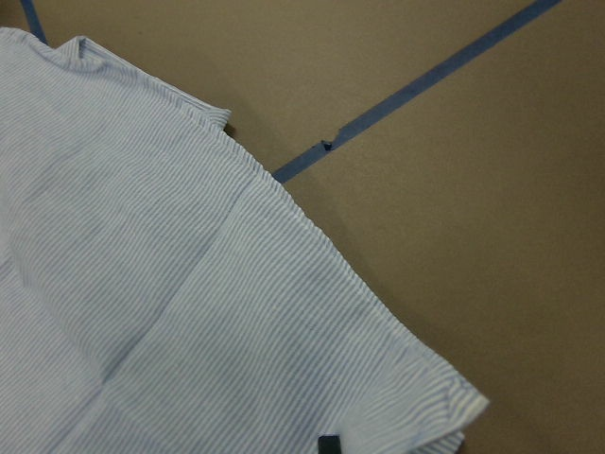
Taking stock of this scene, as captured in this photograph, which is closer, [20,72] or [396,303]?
[396,303]

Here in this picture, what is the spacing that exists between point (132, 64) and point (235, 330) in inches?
8.94

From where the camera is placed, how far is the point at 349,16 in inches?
11.32

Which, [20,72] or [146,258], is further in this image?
[20,72]

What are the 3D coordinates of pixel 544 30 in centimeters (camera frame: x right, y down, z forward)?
(13.6, -11.0, 24.5)

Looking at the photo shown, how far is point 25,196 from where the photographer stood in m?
0.24

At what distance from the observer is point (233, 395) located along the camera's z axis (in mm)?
187

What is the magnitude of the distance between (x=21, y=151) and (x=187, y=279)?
0.14 m

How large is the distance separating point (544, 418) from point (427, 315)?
5.7cm

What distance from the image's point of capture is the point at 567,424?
16.4 centimetres

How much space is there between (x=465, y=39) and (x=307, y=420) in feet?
0.73

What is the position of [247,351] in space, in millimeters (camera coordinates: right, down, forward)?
(-25, 55, 192)

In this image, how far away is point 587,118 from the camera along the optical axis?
0.22 meters

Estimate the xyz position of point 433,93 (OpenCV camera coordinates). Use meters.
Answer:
(0.072, -0.074, 0.244)

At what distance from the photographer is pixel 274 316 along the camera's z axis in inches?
7.58

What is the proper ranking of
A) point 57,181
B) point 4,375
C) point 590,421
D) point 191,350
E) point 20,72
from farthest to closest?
point 20,72
point 57,181
point 4,375
point 191,350
point 590,421

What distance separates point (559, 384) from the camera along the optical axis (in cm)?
17.0

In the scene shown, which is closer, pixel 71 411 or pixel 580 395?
pixel 580 395

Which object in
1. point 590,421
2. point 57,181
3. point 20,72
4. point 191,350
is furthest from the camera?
point 20,72

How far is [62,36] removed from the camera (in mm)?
358

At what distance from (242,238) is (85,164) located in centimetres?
10.7

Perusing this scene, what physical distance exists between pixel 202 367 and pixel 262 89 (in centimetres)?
17.3

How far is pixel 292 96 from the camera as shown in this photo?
0.884 ft
